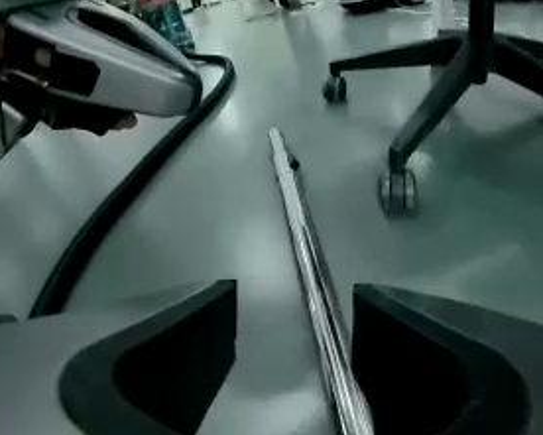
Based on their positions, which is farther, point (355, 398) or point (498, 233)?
point (498, 233)

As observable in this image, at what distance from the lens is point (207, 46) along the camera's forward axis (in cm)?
157.5

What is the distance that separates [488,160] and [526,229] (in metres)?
0.155

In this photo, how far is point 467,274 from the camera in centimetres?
33.0

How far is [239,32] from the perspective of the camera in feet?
5.535

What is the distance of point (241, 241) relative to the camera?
0.461 metres

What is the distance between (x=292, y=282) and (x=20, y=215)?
2.512ft

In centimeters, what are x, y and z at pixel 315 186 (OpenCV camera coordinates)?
(7.5, -5.3, 50.5)

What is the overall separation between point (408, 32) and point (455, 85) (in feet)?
2.836

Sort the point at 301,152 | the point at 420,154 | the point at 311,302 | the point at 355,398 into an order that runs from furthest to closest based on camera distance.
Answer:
the point at 301,152
the point at 420,154
the point at 311,302
the point at 355,398

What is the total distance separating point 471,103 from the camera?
0.556m

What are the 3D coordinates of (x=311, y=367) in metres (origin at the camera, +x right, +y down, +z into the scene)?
(0.041, 0.160, 0.314)

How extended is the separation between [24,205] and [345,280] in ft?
2.839

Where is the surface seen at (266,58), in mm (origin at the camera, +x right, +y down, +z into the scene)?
(-26, -656, 1113)

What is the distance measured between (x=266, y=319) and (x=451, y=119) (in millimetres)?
526

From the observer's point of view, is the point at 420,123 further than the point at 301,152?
No

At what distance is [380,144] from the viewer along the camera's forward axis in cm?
53.5

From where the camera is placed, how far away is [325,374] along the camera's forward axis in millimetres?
293

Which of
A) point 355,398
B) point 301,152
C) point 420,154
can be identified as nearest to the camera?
point 355,398

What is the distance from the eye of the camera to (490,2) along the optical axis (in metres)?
0.357

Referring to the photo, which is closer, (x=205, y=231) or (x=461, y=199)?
(x=461, y=199)

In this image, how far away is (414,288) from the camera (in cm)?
34.0

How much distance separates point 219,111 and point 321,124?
0.343 meters
